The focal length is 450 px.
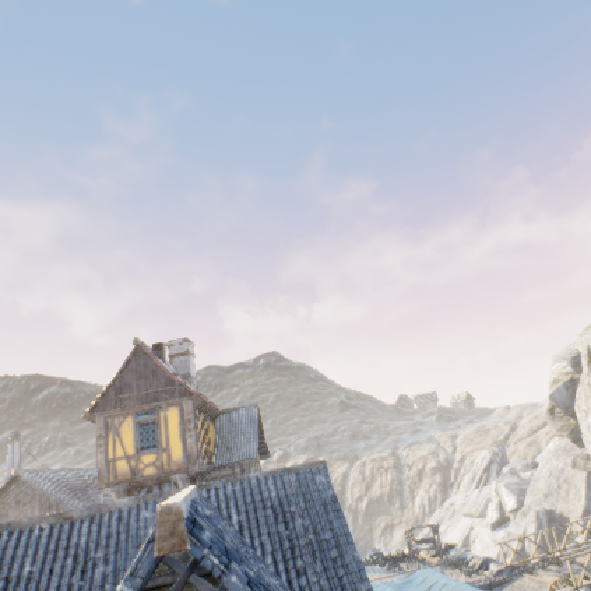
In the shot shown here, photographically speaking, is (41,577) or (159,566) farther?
(41,577)

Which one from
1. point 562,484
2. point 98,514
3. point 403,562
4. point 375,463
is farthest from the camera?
point 375,463

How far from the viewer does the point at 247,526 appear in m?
9.41

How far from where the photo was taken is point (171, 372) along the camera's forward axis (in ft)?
68.7

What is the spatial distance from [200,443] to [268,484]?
1080 centimetres

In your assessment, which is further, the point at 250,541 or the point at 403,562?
the point at 403,562

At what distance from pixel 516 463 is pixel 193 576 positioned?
5474 centimetres

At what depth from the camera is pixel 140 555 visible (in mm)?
3115

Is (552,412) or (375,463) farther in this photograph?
(375,463)

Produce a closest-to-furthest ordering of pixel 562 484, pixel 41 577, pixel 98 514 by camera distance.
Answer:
1. pixel 41 577
2. pixel 98 514
3. pixel 562 484

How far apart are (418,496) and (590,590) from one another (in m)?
51.8

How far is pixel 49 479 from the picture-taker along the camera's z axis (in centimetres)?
2912

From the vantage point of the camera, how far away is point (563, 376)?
1645 inches

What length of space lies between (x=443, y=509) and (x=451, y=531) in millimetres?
8523

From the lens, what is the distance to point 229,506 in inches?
388

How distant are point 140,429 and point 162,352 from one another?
161 inches

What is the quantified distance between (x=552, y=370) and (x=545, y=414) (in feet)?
17.8

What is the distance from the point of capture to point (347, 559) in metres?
8.84

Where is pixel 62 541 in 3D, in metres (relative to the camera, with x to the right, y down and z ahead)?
(-4.68, 5.02, 9.21)

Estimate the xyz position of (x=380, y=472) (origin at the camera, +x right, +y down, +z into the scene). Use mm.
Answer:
(14230, 29574, 71915)

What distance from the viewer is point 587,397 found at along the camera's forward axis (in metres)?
36.9

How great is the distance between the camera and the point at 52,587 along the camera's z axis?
331 inches

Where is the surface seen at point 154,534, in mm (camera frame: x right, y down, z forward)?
(-984, 1700, 3169)
